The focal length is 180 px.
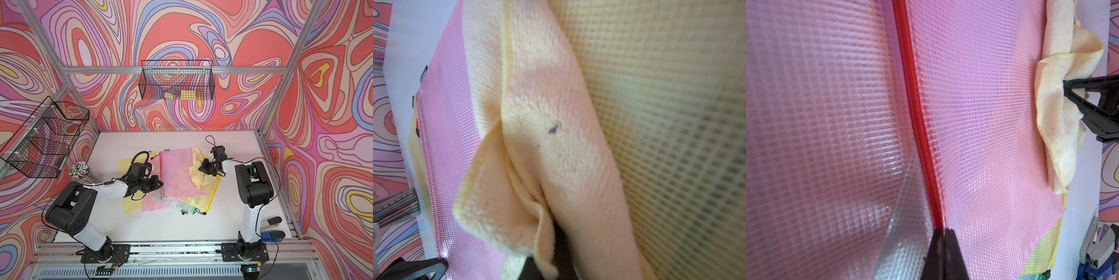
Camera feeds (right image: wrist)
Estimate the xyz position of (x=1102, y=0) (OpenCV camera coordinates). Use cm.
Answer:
(40.4, -31.1, 39.6)

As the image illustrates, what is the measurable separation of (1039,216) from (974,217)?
0.118 metres

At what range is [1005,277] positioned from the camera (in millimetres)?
144

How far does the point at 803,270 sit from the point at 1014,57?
0.180m

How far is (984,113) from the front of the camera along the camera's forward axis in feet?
0.394

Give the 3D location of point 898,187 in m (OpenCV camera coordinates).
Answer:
(-0.017, 0.023, 0.092)

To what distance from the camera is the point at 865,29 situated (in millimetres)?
69

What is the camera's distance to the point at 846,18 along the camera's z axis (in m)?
0.066

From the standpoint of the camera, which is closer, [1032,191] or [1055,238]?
[1032,191]

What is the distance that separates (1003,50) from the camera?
0.430 feet

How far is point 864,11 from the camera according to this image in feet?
0.223

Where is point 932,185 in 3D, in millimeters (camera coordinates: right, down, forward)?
(0, 24, 99)

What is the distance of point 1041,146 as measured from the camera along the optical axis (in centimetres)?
19.9

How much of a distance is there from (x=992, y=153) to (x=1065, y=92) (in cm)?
16.5

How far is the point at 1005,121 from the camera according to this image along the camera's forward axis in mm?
140

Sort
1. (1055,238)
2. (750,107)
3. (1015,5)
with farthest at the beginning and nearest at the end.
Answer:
(1055,238)
(1015,5)
(750,107)

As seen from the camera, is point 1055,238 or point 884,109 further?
point 1055,238

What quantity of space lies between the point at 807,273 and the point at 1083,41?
0.334 m

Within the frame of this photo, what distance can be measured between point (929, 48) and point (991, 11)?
0.068 meters

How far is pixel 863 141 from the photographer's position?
0.247 ft

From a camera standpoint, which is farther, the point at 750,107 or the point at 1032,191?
the point at 1032,191

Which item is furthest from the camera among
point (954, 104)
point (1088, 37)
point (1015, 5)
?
point (1088, 37)
